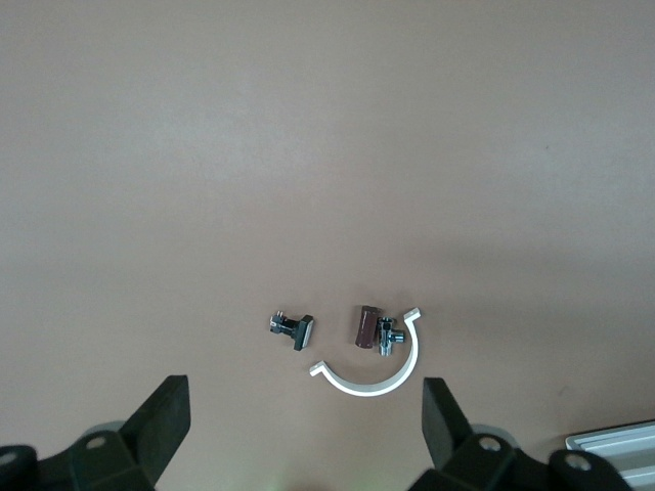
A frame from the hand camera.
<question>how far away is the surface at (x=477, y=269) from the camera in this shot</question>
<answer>608 millimeters</answer>
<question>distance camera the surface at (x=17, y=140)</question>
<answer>618 millimeters</answer>
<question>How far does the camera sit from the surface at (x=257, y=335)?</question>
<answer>647 millimeters</answer>
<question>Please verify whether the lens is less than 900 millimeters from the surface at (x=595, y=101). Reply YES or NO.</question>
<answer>YES</answer>
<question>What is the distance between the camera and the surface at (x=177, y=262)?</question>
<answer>635 millimeters</answer>
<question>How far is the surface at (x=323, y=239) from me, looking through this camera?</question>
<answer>615 millimeters</answer>
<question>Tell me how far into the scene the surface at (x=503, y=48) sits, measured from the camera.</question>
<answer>555 millimeters</answer>
